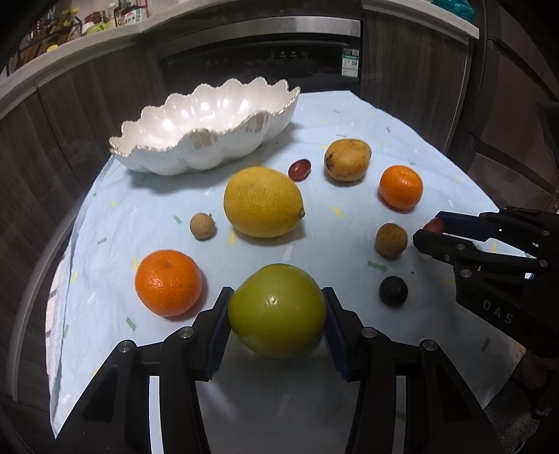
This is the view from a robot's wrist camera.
Along the camera's viewing axis, the point at column 393, row 173 is 0.171 meters out.
Along the camera's viewing axis, the point at column 421, row 286 is 0.130 meters out.
Along the camera's viewing axis, the point at column 275, row 98 is 0.298 meters out.
Along the camera's viewing axis, the point at column 414, row 274 is 0.137 meters out.
Along the camera's viewing axis, the point at column 389, row 180 is 0.172 meters out.
Along the camera's viewing axis, the point at column 386, row 292 is 0.126 meters out.
In this image, the depth of the point at column 273, row 68 is roughly 0.442 meters.
